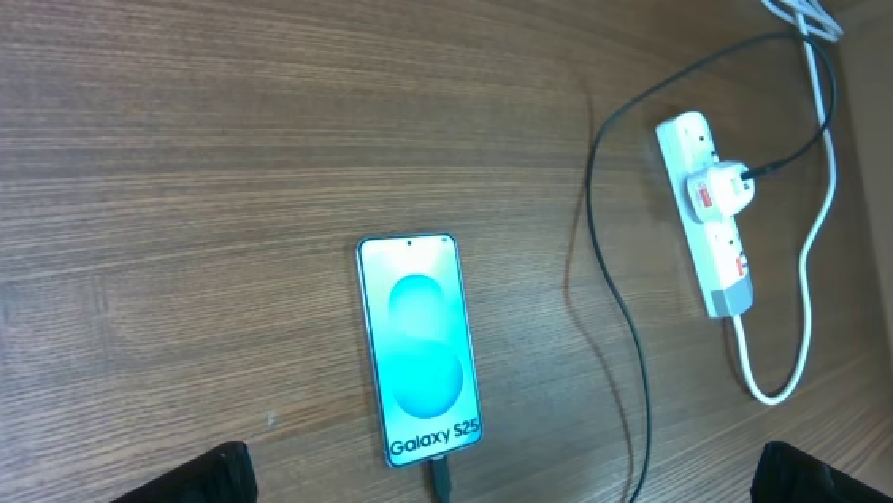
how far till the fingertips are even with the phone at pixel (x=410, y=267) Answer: 0.236 m
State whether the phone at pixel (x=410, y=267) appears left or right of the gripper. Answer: left
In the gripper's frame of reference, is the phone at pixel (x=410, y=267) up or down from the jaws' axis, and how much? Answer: down by 0.064 m
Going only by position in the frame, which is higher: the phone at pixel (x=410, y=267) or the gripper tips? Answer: the phone at pixel (x=410, y=267)
